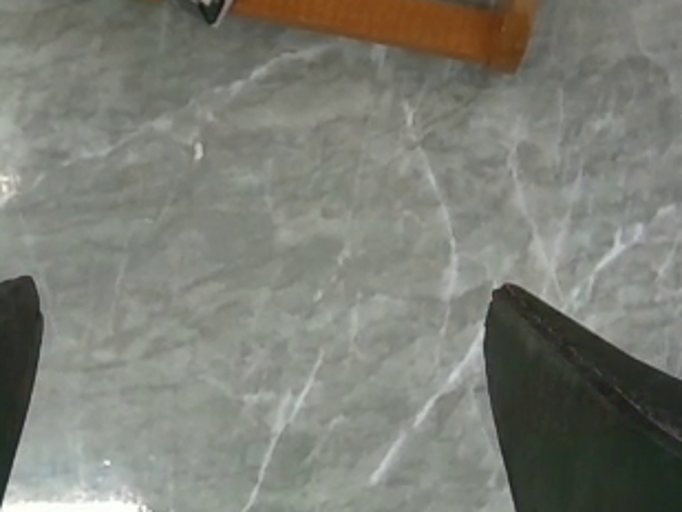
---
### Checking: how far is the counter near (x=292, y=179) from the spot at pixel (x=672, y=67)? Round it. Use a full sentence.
Between the counter near (x=292, y=179) and the spot at pixel (x=672, y=67), the distance is 7 inches.

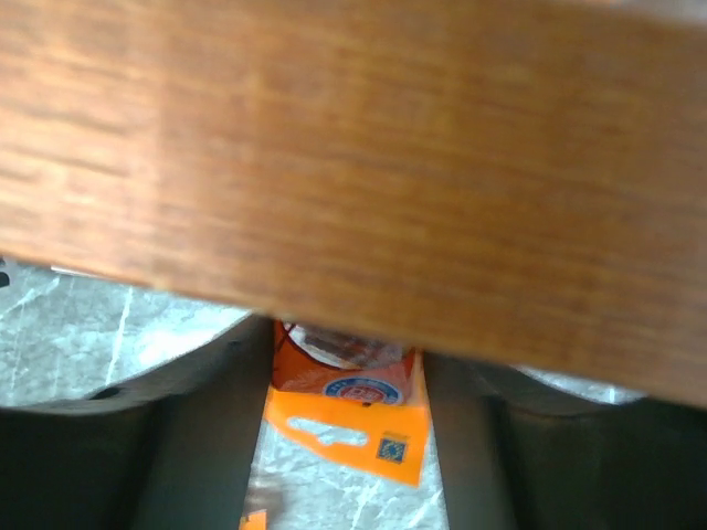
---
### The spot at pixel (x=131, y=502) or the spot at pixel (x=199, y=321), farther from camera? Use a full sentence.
From the camera's viewpoint, the farther of the spot at pixel (x=131, y=502) and the spot at pixel (x=199, y=321) is the spot at pixel (x=199, y=321).

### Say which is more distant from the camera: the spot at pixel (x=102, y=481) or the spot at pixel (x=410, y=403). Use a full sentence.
When the spot at pixel (x=102, y=481) and the spot at pixel (x=410, y=403) are compared by camera distance, the farther is the spot at pixel (x=410, y=403).

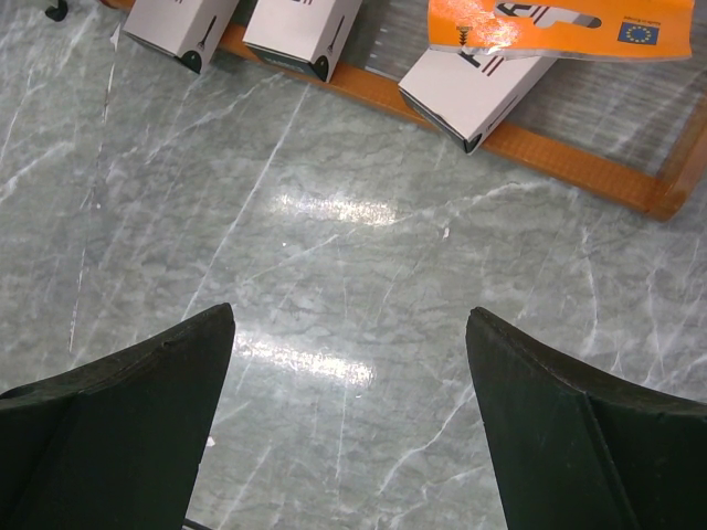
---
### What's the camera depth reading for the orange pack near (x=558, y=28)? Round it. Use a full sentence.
Looking through the camera, the orange pack near (x=558, y=28) is about 5 inches away.

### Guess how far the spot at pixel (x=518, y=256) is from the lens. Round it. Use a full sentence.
Along the camera's viewing axis, the spot at pixel (x=518, y=256) is 12 inches out.

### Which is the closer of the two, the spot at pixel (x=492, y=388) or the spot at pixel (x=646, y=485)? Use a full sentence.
Out of the spot at pixel (x=492, y=388) and the spot at pixel (x=646, y=485), closest to the camera is the spot at pixel (x=646, y=485).

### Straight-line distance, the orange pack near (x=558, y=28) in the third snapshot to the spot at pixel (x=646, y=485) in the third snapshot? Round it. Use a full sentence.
Between the orange pack near (x=558, y=28) in the third snapshot and the spot at pixel (x=646, y=485) in the third snapshot, the distance is 4 inches.

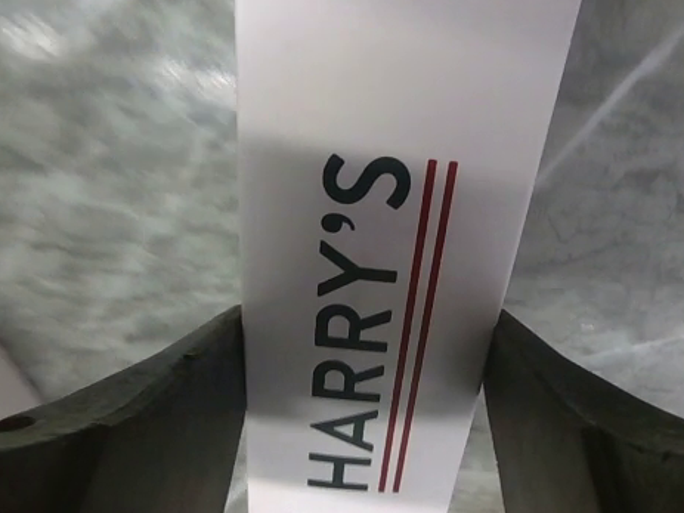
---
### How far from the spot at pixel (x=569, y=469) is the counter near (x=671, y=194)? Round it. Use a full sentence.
The distance separating the counter near (x=671, y=194) and the spot at pixel (x=569, y=469) is roughly 5 inches.

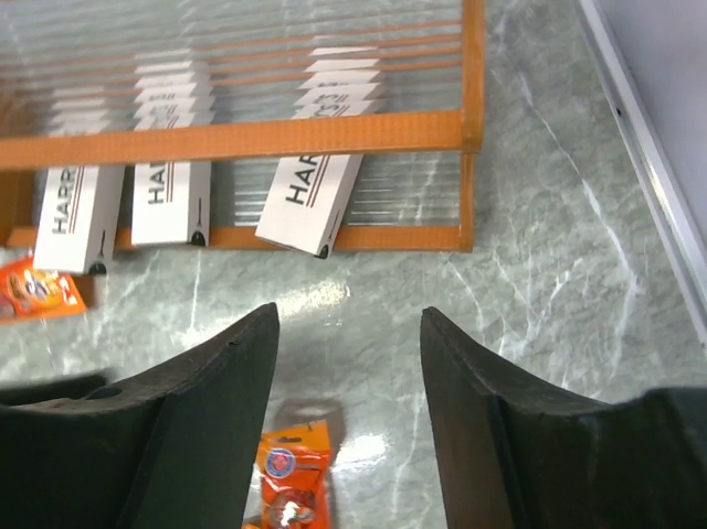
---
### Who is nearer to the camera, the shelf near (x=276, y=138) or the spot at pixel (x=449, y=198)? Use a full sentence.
Comparing the shelf near (x=276, y=138) and the spot at pixel (x=449, y=198), the smaller distance from the camera belongs to the shelf near (x=276, y=138).

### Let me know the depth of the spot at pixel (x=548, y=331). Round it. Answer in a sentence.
The camera's distance to the spot at pixel (x=548, y=331) comes out to 14 inches.

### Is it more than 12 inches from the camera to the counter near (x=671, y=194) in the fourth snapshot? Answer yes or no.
no

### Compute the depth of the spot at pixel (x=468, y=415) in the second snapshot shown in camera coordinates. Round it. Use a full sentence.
Looking through the camera, the spot at pixel (x=468, y=415) in the second snapshot shown is about 3 inches away.

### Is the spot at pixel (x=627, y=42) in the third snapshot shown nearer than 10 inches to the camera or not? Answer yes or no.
yes

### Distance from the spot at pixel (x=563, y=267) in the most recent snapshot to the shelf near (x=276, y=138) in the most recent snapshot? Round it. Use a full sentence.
The vector from the shelf near (x=276, y=138) in the most recent snapshot to the spot at pixel (x=563, y=267) in the most recent snapshot has a length of 10 inches.

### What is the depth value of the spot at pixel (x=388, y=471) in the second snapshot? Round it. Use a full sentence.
The camera's distance to the spot at pixel (x=388, y=471) in the second snapshot comes out to 6 inches.

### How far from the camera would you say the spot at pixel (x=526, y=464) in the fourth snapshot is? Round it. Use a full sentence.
The estimated depth of the spot at pixel (x=526, y=464) in the fourth snapshot from the camera is 3 inches.

